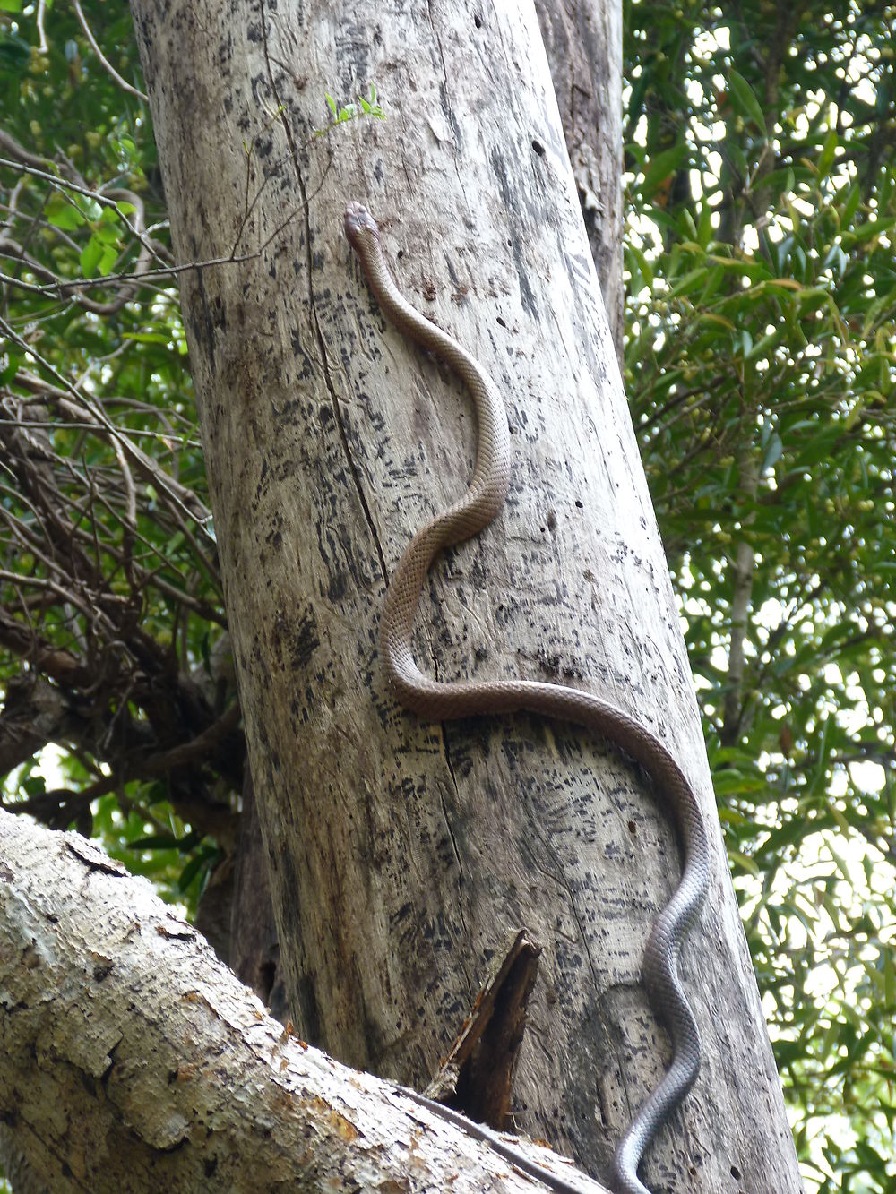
**Need to know how long the small green sprout is before moving on. Roughly is fine. Write numbers in words.**
Five centimetres

**Find the distance between the small green sprout and the camera. Roughly is fine. Write numbers in words.**
One hundred thirty-seven centimetres

